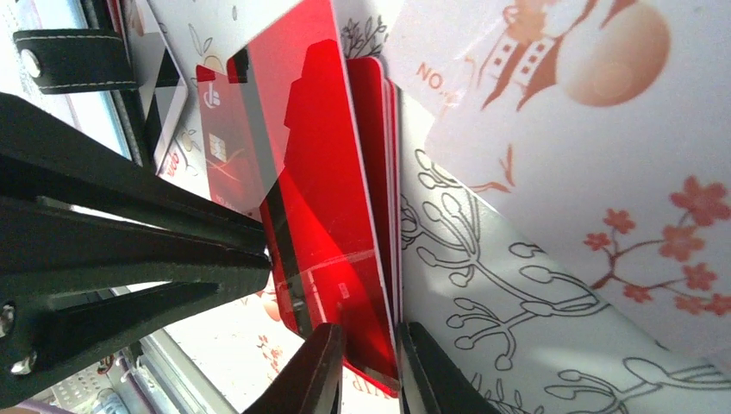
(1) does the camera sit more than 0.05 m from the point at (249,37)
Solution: yes
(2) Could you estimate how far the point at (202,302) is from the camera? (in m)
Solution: Its depth is about 0.115 m.
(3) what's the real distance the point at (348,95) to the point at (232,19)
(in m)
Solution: Around 0.051 m.
